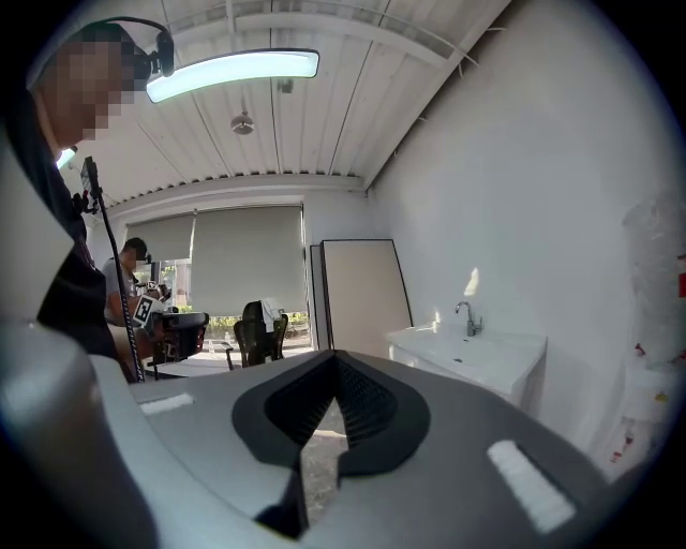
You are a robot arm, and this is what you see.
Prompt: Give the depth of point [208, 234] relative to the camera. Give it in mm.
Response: 2062

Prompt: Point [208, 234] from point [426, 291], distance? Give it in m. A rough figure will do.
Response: 3.02

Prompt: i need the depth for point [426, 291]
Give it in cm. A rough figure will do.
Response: 150

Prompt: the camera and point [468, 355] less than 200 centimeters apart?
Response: yes

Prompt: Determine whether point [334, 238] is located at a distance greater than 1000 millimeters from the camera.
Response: yes

